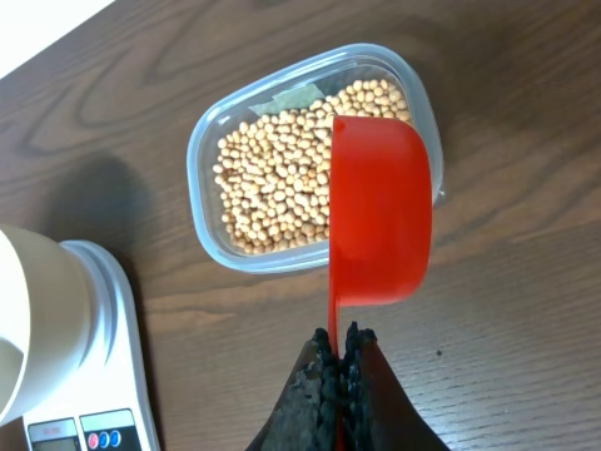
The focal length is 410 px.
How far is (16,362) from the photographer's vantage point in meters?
0.40

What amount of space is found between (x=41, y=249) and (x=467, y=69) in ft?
1.14

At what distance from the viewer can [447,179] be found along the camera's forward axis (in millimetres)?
271

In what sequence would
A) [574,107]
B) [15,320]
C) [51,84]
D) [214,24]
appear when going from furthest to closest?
[51,84] > [15,320] > [214,24] > [574,107]

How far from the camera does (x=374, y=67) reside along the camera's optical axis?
235 mm

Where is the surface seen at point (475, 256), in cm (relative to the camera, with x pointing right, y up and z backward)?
(11.5, -2.0, -25.9)

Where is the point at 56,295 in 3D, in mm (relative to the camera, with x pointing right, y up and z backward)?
(-183, -52, -318)

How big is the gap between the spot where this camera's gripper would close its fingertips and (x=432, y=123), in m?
0.16

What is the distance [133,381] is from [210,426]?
7.7cm

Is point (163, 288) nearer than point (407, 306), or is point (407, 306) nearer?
point (407, 306)

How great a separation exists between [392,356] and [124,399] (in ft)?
0.77

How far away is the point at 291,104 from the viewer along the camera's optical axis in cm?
26.8

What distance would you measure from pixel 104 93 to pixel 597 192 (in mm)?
447

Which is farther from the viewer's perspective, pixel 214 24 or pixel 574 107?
pixel 214 24

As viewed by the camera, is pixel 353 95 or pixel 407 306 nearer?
pixel 353 95

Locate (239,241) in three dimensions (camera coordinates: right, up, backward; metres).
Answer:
(-0.039, -0.010, -0.269)

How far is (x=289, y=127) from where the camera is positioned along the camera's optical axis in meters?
0.27

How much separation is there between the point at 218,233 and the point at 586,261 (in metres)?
0.23

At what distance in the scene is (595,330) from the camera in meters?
0.23

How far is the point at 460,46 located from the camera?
274 millimetres

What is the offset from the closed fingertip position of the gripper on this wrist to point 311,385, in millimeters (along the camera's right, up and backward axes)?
(-5, 5, 20)

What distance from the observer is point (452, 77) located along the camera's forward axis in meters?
0.28

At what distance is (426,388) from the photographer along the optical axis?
266 millimetres

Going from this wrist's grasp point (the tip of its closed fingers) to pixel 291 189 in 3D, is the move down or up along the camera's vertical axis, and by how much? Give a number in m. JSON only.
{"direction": "up", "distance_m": 0.057}

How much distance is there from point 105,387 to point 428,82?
0.37m

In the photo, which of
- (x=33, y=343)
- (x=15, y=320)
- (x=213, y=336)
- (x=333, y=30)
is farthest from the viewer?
(x=15, y=320)

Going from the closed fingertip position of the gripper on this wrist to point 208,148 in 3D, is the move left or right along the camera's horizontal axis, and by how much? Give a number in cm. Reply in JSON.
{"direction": "left", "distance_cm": 6.8}
